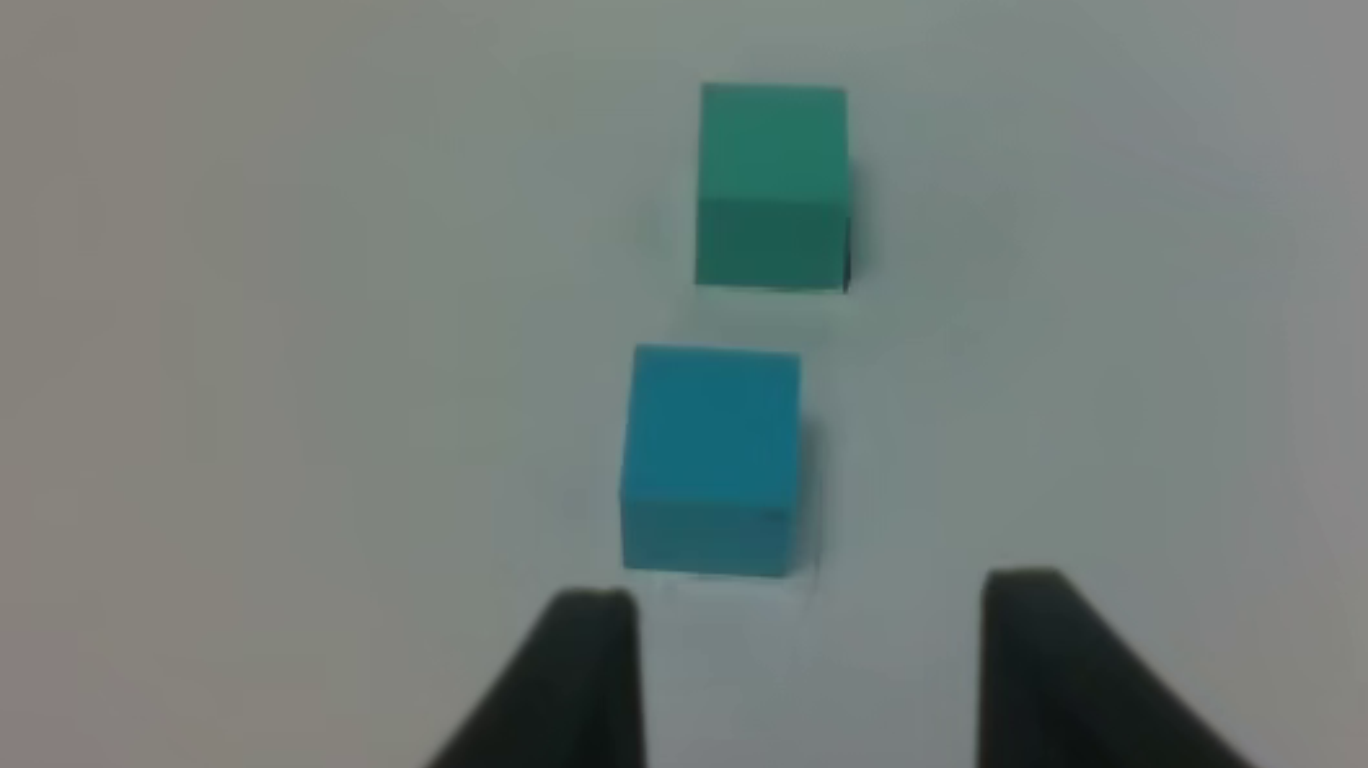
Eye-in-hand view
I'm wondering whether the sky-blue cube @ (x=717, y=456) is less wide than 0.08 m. yes
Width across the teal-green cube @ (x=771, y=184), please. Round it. 0.04 m
